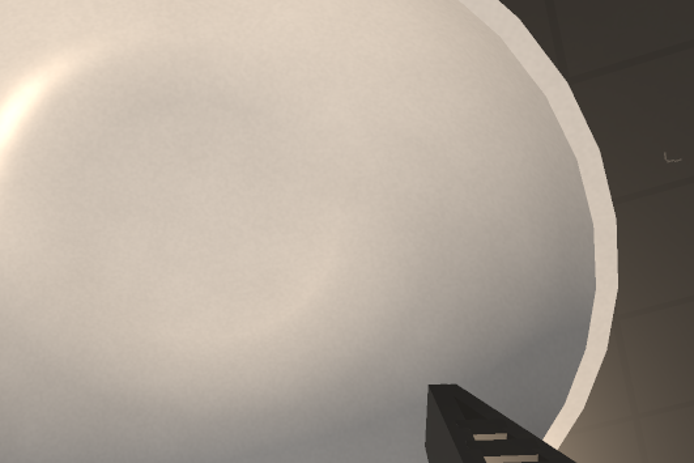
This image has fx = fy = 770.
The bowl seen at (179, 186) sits 4 centimeters from the gripper's fingertips.
